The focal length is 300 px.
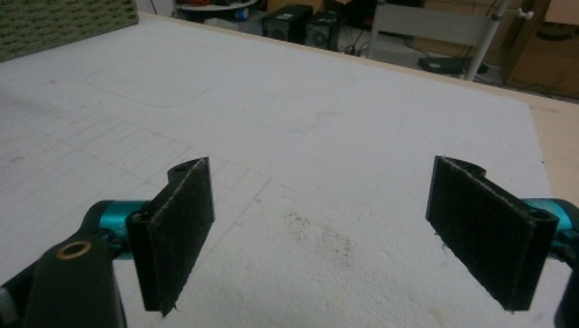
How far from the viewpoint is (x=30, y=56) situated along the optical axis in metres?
0.39

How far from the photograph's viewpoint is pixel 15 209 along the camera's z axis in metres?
0.19

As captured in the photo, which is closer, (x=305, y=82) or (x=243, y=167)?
(x=243, y=167)

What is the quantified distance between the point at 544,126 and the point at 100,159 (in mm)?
425

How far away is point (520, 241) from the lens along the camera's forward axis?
6.4 centimetres

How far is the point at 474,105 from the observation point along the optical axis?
1.088 feet

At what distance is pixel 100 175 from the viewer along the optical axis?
0.22 metres

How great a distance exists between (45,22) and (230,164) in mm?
370

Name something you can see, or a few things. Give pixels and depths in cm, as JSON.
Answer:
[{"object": "basket", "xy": [62, 21], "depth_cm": 40.8}]

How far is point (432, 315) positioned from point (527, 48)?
88.91 inches

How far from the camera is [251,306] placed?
0.504ft

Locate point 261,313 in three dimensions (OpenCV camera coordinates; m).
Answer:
(-0.014, 0.077, 0.151)

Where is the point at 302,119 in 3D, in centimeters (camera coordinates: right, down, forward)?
(1.3, -4.3, 29.4)

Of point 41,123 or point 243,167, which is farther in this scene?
point 41,123

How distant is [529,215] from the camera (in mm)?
63

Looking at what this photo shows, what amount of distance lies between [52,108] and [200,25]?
301 millimetres

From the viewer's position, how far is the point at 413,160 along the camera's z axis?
0.25 m

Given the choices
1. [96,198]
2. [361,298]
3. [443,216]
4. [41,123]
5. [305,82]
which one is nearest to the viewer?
[443,216]
